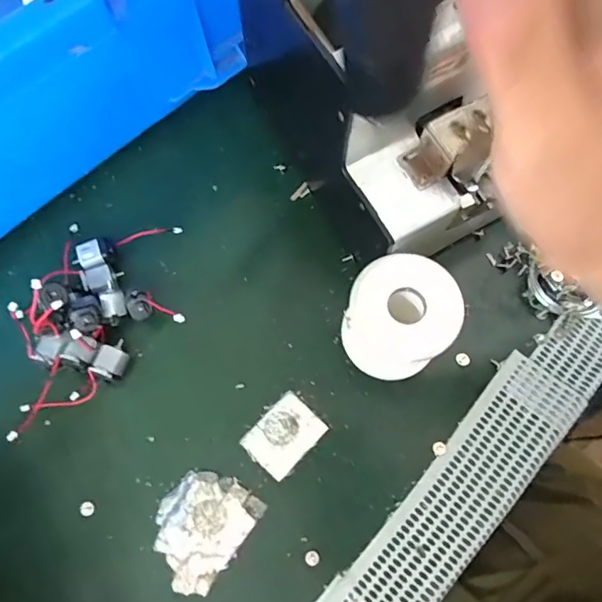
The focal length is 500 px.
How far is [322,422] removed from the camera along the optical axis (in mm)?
327

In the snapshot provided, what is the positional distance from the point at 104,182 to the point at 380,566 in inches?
12.80

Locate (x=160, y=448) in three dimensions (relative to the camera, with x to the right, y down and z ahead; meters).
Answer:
(-0.091, 0.095, 0.323)

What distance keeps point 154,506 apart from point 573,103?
30.6cm

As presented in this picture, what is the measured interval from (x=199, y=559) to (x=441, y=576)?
5.70 inches

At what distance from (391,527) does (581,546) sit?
131mm

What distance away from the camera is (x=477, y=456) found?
12.55 inches

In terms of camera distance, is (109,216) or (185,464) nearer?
(185,464)

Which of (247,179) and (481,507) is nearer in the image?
(481,507)

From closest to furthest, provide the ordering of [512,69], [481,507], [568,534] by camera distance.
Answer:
[512,69], [481,507], [568,534]

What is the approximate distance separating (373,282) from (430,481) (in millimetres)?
133

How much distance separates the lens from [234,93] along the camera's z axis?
0.385 m

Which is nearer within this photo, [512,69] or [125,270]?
[512,69]

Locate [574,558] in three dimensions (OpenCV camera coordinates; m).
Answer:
(0.173, 0.163, 0.317)

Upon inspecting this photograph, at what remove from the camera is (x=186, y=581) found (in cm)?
29.9

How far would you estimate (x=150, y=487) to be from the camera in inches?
12.48

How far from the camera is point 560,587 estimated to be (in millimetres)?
301

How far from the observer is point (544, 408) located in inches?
12.82

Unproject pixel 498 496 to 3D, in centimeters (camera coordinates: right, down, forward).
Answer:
(12.2, 12.1, 30.9)

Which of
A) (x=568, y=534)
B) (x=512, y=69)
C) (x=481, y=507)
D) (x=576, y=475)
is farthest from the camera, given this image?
(x=576, y=475)

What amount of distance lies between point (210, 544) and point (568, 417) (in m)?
0.239

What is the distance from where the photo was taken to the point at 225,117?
38.5 centimetres

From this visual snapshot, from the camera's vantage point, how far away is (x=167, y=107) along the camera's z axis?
0.368 meters
